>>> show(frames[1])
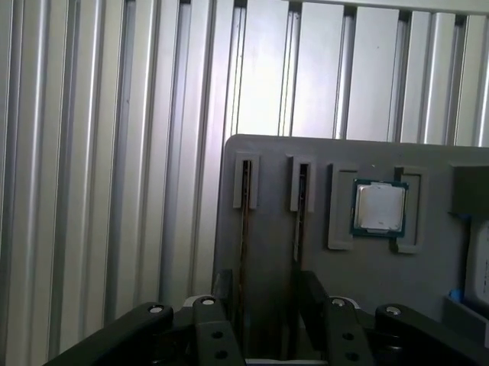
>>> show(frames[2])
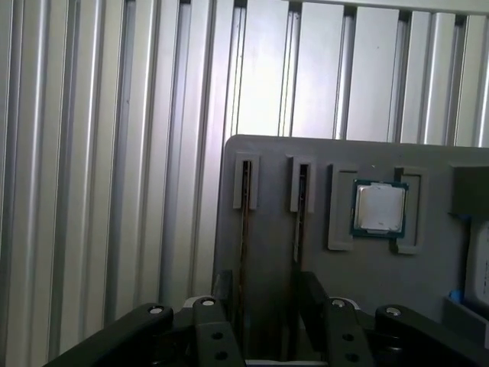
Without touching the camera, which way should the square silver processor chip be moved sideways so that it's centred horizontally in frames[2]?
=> left
